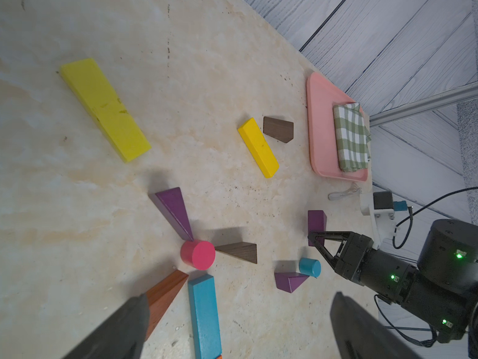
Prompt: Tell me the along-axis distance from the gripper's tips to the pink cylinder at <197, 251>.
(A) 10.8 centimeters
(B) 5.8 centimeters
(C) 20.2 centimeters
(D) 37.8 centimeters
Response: (A) 10.8 centimeters

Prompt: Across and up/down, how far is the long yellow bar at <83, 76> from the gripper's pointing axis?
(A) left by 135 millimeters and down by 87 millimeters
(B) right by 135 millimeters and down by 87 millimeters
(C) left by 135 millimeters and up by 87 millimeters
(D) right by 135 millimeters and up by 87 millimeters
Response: (C) left by 135 millimeters and up by 87 millimeters

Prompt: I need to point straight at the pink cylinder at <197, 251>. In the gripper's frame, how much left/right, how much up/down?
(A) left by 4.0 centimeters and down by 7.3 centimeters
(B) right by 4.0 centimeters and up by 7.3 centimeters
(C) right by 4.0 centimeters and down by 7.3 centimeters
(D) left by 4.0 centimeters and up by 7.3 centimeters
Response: (A) left by 4.0 centimeters and down by 7.3 centimeters

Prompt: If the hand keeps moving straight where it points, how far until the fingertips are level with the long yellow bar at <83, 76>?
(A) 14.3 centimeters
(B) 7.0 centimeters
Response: (A) 14.3 centimeters

